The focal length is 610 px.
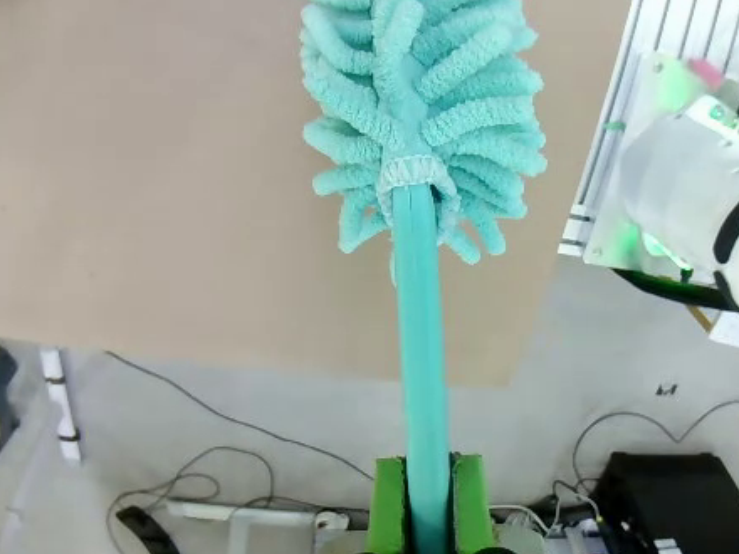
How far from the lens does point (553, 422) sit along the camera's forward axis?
1757 millimetres

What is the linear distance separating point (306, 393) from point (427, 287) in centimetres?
158.0

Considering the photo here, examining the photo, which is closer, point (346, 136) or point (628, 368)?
point (346, 136)

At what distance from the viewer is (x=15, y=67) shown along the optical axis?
0.382 m

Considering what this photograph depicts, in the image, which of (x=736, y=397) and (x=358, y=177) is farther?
(x=736, y=397)

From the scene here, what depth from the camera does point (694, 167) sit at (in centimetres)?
50.1

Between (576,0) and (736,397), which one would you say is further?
(736,397)

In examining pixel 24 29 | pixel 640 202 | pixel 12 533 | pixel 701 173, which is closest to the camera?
pixel 24 29

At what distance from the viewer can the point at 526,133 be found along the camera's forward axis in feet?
0.483

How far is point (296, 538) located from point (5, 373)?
108.3cm

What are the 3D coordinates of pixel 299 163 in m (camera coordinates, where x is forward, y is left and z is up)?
(0.436, 0.051, 0.082)

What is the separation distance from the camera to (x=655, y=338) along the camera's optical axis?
162.9cm

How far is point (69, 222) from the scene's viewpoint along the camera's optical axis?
0.445 meters

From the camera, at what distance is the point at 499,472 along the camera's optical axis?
1850 mm

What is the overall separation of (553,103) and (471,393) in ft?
4.452

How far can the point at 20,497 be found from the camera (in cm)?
132.2

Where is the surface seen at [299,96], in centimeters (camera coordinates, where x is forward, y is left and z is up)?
(41.2, 4.9, 12.6)

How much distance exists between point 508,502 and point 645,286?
152.1 centimetres

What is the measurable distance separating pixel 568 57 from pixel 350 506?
5.724 feet

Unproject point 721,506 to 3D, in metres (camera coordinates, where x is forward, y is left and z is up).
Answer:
(1.655, -1.145, -0.732)

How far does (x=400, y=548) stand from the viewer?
11.1cm

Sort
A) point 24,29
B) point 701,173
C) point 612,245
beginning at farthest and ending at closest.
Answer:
1. point 612,245
2. point 701,173
3. point 24,29

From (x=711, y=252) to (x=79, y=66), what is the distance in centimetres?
51.0
